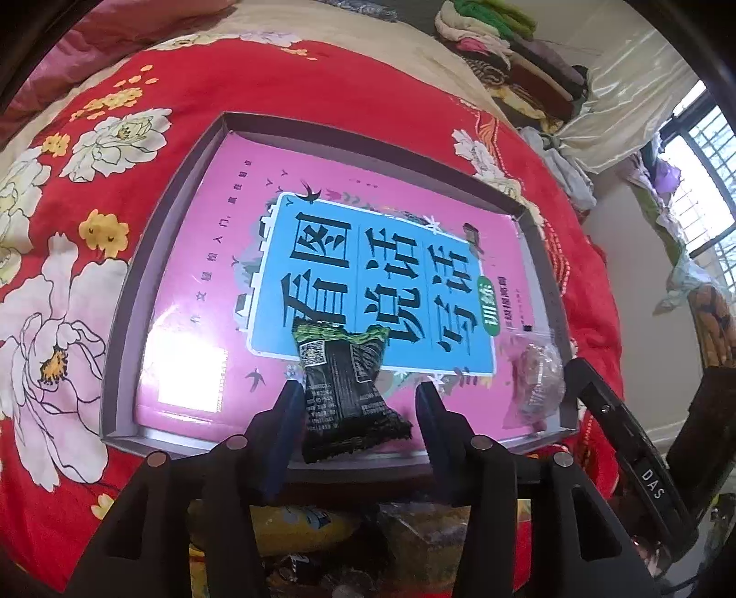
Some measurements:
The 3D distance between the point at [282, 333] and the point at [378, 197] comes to 0.13 m.
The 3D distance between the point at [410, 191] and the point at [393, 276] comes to 0.09 m.
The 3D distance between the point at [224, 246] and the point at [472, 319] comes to 0.18 m.
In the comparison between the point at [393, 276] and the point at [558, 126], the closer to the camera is the point at [393, 276].
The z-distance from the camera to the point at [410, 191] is 0.23 m.
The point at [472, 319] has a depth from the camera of 0.20 m.
